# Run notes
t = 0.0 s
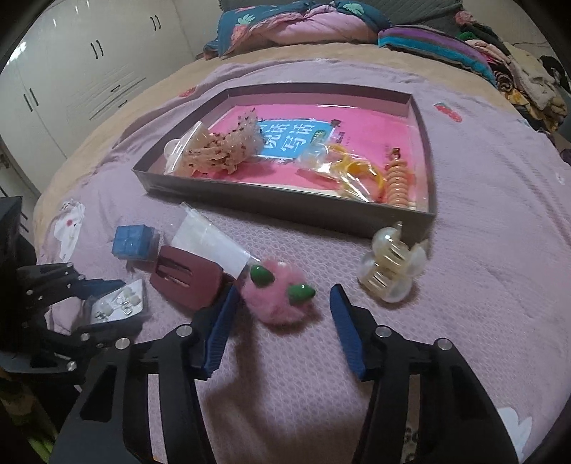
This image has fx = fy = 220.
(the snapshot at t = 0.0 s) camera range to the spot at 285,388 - 10.3 centimetres
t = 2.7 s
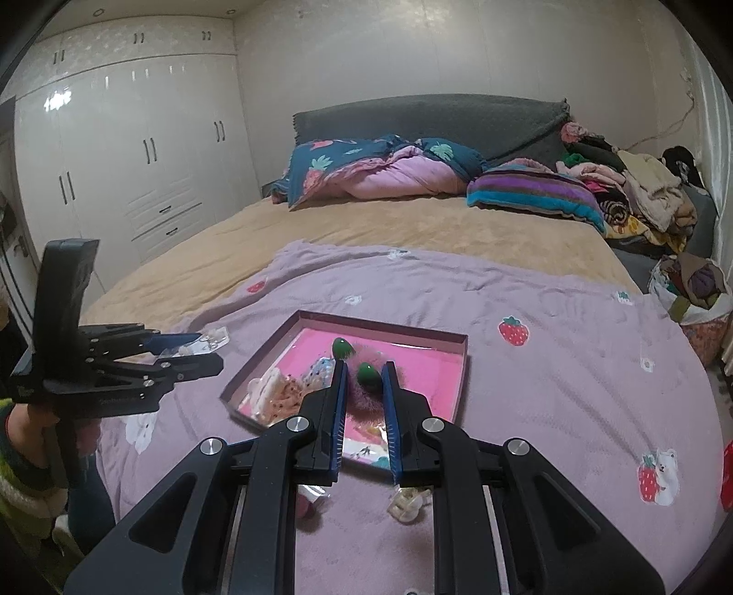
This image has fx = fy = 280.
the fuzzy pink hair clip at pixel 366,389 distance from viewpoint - 12.0 centimetres
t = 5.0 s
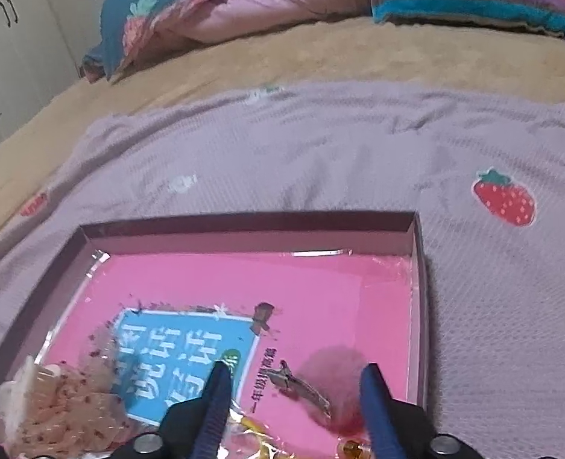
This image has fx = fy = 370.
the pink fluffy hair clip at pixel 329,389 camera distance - 16.2 centimetres
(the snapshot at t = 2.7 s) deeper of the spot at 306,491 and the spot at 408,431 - the spot at 306,491
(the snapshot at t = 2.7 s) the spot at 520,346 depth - 39.7 centimetres
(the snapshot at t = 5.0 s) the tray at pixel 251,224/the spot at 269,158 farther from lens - the spot at 269,158
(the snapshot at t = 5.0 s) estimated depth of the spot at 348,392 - 16.1 centimetres
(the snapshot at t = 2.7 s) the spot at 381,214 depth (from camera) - 109.4 centimetres
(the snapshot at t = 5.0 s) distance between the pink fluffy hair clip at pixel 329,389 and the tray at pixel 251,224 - 14.4 centimetres
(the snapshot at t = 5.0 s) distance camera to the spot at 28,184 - 60.6 centimetres
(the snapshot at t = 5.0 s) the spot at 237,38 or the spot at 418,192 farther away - the spot at 237,38
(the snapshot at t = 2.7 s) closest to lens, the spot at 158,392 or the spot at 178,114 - the spot at 158,392
